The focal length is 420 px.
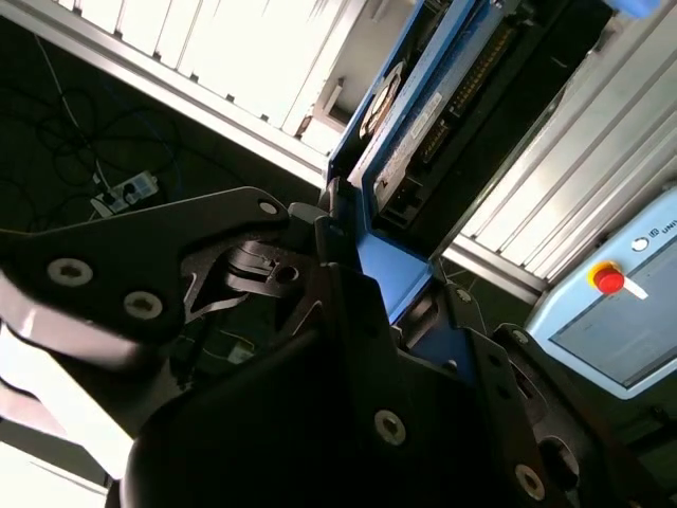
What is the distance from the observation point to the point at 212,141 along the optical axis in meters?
1.29

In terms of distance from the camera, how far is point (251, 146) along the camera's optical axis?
0.46 metres

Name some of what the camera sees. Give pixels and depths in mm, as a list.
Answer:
- teach pendant (619, 307): 508 mm
- disk (407, 139): 140 mm

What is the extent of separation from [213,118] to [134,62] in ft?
0.29

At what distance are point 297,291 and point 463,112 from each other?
0.233 ft

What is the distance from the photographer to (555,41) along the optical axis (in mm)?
109

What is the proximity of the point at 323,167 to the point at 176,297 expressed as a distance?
40.7 centimetres

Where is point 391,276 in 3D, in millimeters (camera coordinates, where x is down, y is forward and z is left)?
(8, 136, -18)

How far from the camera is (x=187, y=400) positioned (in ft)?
0.20

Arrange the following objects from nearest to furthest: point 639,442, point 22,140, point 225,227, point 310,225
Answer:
1. point 225,227
2. point 310,225
3. point 22,140
4. point 639,442

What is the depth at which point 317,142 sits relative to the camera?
453 millimetres

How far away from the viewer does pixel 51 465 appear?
0.29m

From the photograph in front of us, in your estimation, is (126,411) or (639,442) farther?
(639,442)

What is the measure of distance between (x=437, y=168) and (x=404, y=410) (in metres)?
0.08

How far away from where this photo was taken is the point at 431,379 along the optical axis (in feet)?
0.29

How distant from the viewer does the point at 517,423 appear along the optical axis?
0.08 m

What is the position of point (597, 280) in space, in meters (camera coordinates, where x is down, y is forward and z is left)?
(0.033, 0.474, -0.297)

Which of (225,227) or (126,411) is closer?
(126,411)
